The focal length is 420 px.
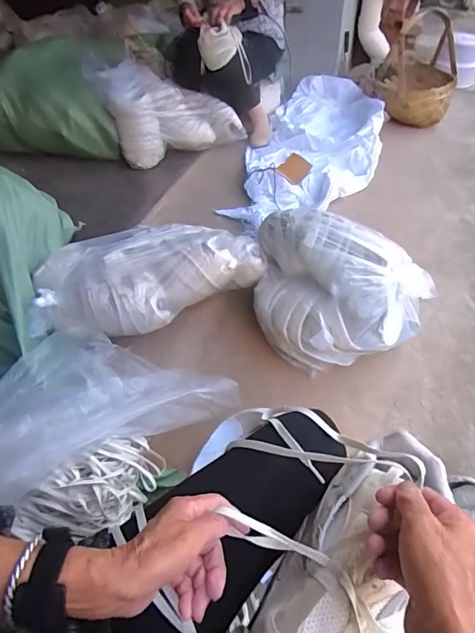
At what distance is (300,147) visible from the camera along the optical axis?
1.721 metres

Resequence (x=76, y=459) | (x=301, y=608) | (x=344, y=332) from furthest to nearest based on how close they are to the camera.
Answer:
(x=344, y=332), (x=76, y=459), (x=301, y=608)

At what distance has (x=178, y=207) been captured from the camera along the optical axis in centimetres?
149.4

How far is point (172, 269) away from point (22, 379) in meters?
0.387

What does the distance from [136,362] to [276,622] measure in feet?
2.084

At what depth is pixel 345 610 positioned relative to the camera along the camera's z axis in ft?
1.060

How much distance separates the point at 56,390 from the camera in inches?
31.59

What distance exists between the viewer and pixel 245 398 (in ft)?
3.308

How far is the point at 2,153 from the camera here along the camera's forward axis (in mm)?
2016

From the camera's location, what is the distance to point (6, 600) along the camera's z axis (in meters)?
0.280

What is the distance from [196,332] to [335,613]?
2.573 ft

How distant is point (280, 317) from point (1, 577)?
0.720 meters

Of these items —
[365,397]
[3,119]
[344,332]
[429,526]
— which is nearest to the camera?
[429,526]

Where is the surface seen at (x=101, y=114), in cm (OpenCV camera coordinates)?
(-54.0, -80.3, 166.8)

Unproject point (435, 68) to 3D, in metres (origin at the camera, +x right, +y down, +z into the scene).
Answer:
(0.946, -1.187, 2.006)

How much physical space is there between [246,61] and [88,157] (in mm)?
776

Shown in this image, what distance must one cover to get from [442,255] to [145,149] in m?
1.202

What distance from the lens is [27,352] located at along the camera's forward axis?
2.927ft

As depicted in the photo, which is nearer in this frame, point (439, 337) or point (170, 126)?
point (439, 337)

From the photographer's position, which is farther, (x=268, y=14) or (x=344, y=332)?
(x=268, y=14)

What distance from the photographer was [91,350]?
2.854ft

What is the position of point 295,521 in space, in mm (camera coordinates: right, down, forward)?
(56, 200, 408)

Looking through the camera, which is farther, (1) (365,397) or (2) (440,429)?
(1) (365,397)
